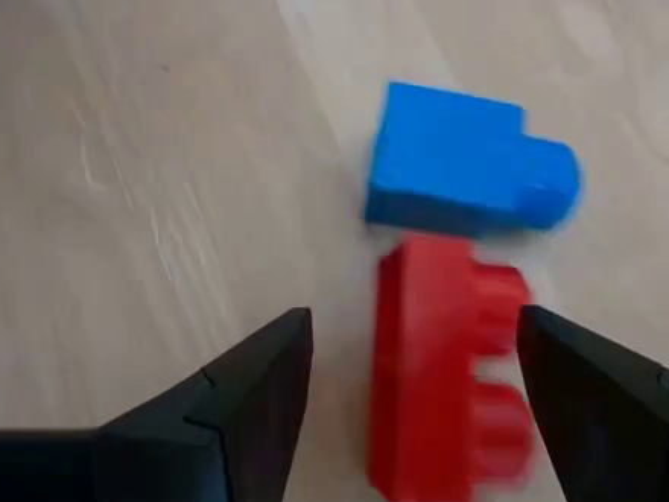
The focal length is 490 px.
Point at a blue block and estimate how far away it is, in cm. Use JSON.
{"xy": [464, 174], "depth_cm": 12.7}
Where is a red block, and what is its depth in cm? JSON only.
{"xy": [449, 362], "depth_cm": 11.6}
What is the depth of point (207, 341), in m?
0.144
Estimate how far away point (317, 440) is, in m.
0.140
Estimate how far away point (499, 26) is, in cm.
17.7
